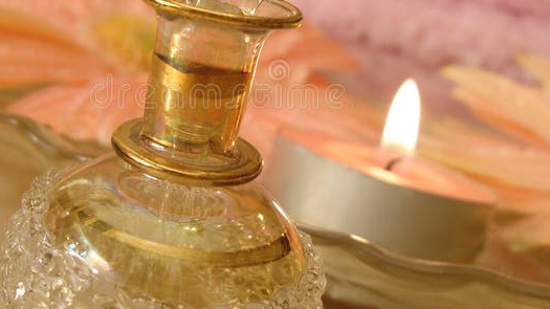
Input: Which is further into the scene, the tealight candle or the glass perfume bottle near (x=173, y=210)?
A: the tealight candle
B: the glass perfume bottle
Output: A: the tealight candle
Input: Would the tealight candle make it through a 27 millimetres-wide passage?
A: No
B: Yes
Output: A: No
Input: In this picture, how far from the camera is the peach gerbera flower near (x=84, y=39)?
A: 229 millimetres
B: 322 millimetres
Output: B: 322 millimetres
